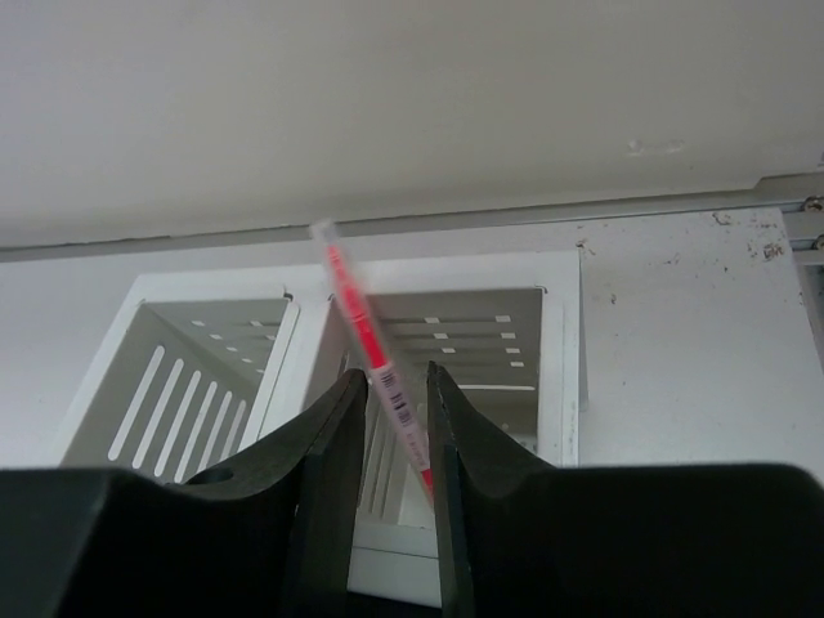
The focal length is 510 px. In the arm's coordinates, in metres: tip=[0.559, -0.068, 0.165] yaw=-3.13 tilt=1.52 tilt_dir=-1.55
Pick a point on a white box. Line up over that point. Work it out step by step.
White box: pixel (563, 322)
Spot straight below the gripper: (424, 421)
Error right in the image: about 0.050 m
Error up in the image: about 0.013 m
Image right, in the arm's axes = (cos(yaw), sin(yaw)) = (cos(-3.13), sin(-3.13)) = (-1.000, -0.012)
Image up, in the arm's axes = (-sin(yaw), cos(yaw)) = (0.012, -1.000)
Move = error right * image right + error up * image up = 0.050 * (-1.000, -0.012) + 0.013 * (0.012, -1.000) = (-0.050, -0.014) m
Target = tip + move = (0.559, -0.068) + (-0.050, -0.014) = (0.509, -0.082) m
Length of the move = sqrt((-0.050)^2 + (-0.014)^2) = 0.052 m
Lined up to begin with (within 0.02 m)? 0.052 >= 0.02, so no
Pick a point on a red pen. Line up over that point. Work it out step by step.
Red pen: pixel (346, 290)
Spot straight below the gripper: (424, 421)
Error right in the image: about -0.019 m
Error up in the image: about 0.038 m
Image right, in the arm's axes = (cos(yaw), sin(yaw)) = (cos(-3.13), sin(-3.13)) = (-1.000, -0.012)
Image up, in the arm's axes = (-sin(yaw), cos(yaw)) = (0.012, -1.000)
Move = error right * image right + error up * image up = -0.019 * (-1.000, -0.012) + 0.038 * (0.012, -1.000) = (0.019, -0.038) m
Target = tip + move = (0.559, -0.068) + (0.019, -0.038) = (0.578, -0.106) m
Length of the move = sqrt(0.019^2 + (-0.038)^2) = 0.042 m
Lined up to begin with (within 0.02 m)? 0.042 >= 0.02, so no
